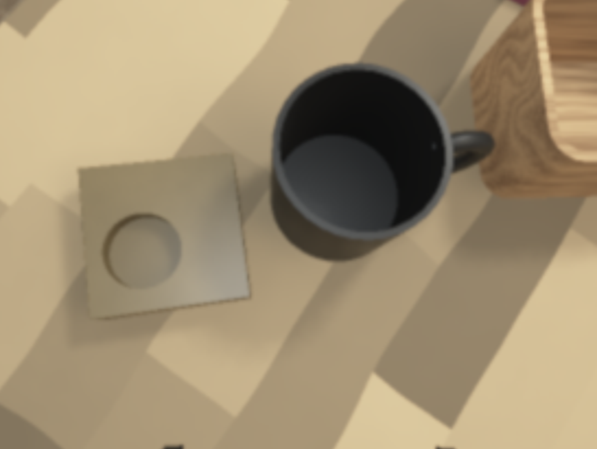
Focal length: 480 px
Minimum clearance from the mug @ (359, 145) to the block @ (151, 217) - 0.017m
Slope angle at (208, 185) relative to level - 0°
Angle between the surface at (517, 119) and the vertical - 0°
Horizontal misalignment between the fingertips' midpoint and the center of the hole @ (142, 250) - 0.108m
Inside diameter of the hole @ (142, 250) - 0.039m
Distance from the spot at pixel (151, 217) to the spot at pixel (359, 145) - 0.127m
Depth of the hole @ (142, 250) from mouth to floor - 0.012m
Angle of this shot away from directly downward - 11°
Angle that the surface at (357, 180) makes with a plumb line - 90°
